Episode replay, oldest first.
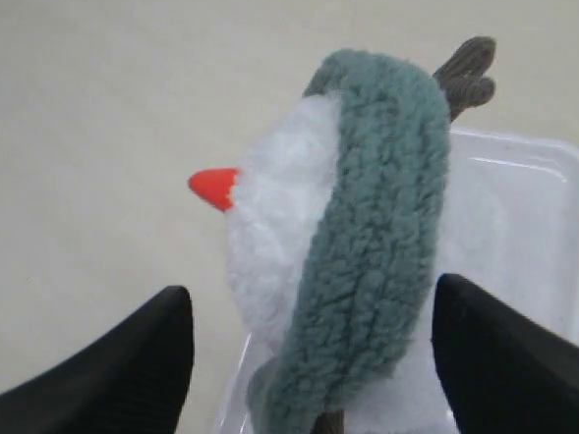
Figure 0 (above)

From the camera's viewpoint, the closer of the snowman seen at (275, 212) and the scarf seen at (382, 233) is the scarf.
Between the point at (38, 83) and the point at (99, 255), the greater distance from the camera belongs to the point at (38, 83).
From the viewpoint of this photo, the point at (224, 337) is 33.9 centimeters away.
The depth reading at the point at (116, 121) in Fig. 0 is 43.5 centimeters.
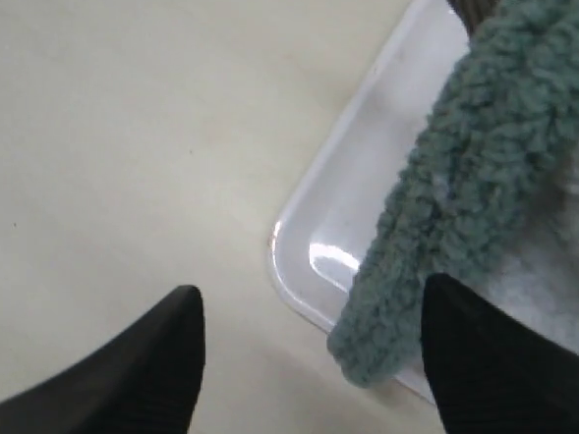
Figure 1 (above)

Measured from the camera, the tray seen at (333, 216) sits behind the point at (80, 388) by 17.2 centimeters.
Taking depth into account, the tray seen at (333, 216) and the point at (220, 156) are 7.0 centimeters apart.
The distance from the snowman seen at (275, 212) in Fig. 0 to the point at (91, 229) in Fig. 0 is 27.9 centimeters.
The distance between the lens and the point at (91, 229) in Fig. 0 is 39.7 centimeters.
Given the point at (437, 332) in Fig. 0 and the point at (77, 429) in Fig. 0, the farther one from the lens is the point at (437, 332) in Fig. 0.
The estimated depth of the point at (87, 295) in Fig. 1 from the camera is 25.1 centimeters.
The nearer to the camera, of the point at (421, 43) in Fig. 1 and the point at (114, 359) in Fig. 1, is the point at (114, 359) in Fig. 1.
